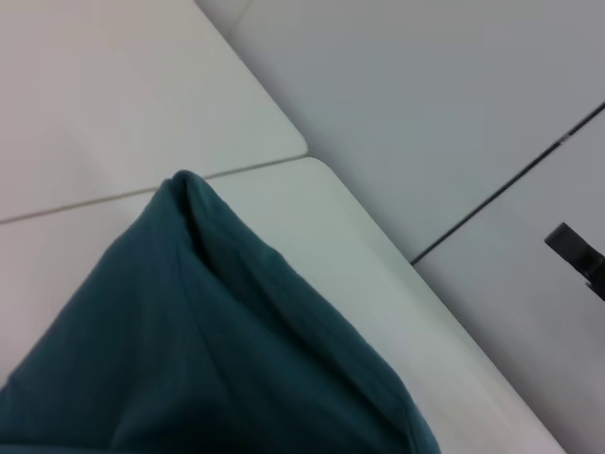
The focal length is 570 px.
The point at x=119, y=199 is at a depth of 18.8 inches.
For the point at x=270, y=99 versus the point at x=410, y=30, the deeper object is the point at x=270, y=99.
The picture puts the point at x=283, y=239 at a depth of 22.5 inches.
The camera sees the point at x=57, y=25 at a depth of 22.6 inches.
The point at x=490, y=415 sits 23.2 inches from the camera.
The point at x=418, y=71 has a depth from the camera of 24.9 inches.
